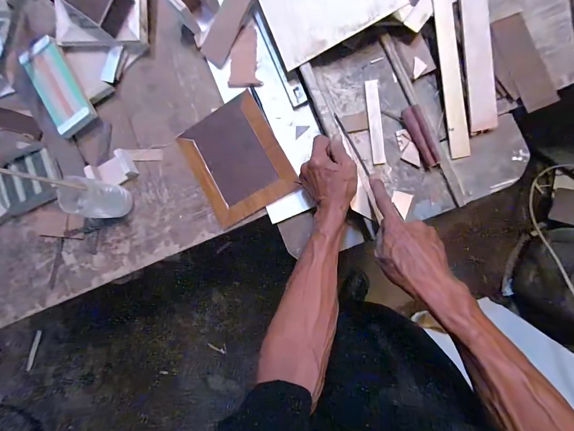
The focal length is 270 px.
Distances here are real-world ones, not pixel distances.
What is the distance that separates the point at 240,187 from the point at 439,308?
34.6 centimetres

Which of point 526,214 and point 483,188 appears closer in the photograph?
point 483,188

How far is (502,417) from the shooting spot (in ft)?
0.86

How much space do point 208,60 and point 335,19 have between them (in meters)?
0.23

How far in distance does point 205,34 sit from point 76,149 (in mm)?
341

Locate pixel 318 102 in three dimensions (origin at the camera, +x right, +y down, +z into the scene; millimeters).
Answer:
(50, -183, 440)

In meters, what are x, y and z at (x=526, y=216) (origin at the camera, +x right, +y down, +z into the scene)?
(0.906, 0.003, 1.030)

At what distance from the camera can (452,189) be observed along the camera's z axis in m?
0.42

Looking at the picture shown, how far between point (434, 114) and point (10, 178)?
0.79 m

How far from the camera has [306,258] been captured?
0.36 metres

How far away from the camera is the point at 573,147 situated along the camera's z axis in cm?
102.3

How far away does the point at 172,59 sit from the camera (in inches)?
20.22

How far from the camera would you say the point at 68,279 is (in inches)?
20.38

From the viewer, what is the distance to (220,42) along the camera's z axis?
0.49 meters

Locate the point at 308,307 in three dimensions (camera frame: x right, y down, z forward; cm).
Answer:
(2.6, 10.9, 32.1)

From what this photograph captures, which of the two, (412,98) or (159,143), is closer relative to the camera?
(412,98)

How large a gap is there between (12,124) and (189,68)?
0.37 m

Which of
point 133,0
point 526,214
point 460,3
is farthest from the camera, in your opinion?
point 526,214

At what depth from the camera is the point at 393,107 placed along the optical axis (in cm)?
44.3

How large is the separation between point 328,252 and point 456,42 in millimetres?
387

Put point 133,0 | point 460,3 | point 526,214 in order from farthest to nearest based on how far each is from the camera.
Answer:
point 526,214 → point 133,0 → point 460,3

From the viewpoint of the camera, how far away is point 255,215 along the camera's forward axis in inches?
19.04

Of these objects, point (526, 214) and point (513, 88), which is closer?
point (513, 88)
